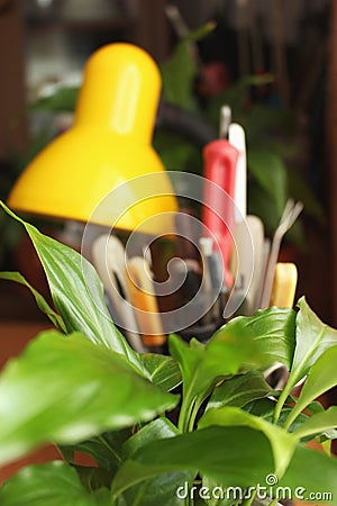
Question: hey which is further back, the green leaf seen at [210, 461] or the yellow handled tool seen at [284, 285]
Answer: the yellow handled tool

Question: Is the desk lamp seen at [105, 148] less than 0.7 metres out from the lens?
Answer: no

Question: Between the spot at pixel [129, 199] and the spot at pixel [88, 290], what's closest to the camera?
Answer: the spot at pixel [88, 290]

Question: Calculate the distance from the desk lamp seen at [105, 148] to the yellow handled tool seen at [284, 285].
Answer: approximately 0.24 metres

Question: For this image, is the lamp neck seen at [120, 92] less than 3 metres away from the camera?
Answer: yes

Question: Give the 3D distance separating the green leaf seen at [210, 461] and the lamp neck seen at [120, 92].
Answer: approximately 0.56 metres

